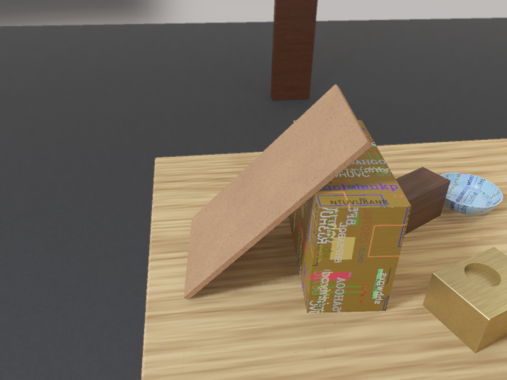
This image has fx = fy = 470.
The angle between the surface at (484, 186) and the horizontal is 64 deg.
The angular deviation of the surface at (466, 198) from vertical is 90 deg.
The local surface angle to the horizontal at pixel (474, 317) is 90 deg.
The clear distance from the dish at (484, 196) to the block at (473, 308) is 8.7 centimeters.
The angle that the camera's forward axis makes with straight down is 57 deg.
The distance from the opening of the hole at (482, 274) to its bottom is 0.5 centimeters.
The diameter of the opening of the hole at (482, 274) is 2.5 centimeters.
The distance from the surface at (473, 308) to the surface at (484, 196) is 20.8 centimeters.
